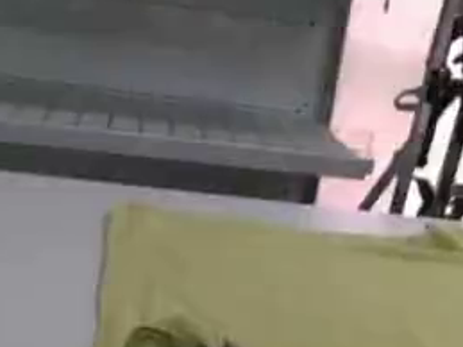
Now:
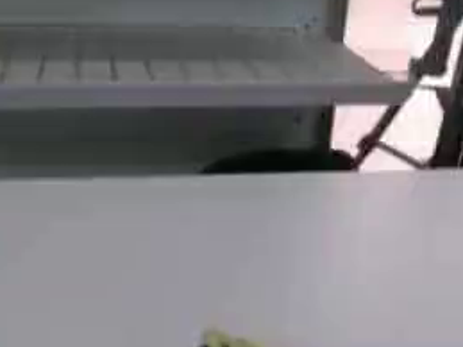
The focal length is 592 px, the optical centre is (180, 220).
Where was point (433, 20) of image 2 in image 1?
[410, 114]
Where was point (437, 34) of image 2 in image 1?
[414, 127]
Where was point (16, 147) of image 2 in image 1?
hidden
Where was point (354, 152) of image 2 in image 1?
hidden
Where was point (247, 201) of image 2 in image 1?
[150, 206]
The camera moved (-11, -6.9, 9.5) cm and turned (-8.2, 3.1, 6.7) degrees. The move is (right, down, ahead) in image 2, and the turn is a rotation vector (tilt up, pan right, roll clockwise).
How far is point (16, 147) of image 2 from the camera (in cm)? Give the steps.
Same point in image 1: hidden, so can't triangulate
Estimated depth ≈ 124.2 cm
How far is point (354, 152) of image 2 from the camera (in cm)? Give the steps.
Same point in image 1: hidden, so can't triangulate
Estimated depth ≈ 145.0 cm
